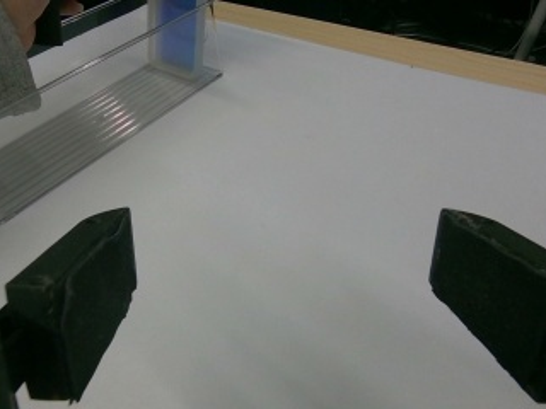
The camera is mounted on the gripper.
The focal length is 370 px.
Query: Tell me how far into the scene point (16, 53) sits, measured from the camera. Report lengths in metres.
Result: around 0.239 m
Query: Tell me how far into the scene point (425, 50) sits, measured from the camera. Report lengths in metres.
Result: around 0.420 m
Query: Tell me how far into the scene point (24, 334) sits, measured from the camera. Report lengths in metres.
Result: around 0.059 m
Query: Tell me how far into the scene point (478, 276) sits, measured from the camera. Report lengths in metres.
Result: around 0.083 m
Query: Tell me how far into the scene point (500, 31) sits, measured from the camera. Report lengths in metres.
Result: around 1.642 m
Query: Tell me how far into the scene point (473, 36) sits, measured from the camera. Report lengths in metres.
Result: around 1.629 m
